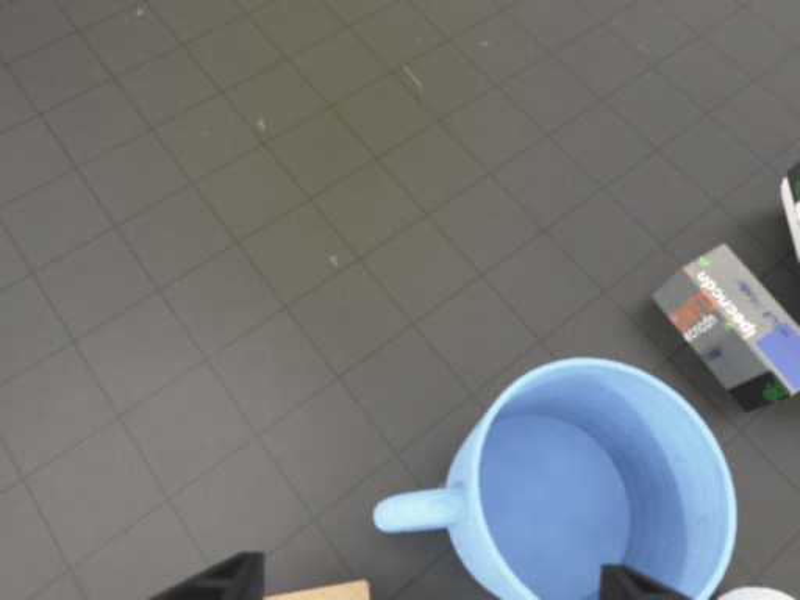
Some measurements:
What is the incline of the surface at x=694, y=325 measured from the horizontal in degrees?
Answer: 90
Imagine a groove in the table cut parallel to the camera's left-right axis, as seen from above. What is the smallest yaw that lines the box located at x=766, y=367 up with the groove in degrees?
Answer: 59
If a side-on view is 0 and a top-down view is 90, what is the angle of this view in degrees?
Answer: 67
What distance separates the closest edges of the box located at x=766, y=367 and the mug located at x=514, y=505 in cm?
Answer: 6.3
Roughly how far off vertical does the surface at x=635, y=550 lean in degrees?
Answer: 1
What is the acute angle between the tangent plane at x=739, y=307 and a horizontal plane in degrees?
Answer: 0
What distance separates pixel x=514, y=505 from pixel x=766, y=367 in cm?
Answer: 11.5
